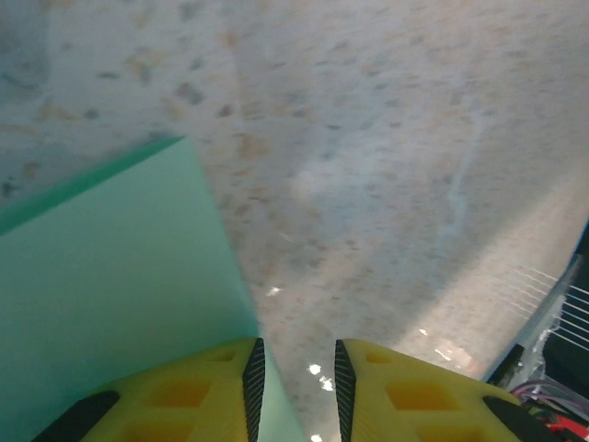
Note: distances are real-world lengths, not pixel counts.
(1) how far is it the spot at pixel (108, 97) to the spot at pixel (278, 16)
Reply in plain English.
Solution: approx 35 mm
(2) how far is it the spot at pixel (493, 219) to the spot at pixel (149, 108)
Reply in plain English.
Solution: approx 197 mm
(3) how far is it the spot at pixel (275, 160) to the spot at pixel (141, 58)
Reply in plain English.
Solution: approx 34 mm
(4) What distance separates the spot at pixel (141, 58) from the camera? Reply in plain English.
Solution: It's 56 mm away.
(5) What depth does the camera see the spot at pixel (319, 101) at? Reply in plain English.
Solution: I'd estimate 84 mm.
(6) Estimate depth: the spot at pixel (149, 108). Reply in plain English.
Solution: The depth is 59 mm.
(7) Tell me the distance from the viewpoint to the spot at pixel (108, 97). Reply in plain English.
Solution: 55 mm from the camera.
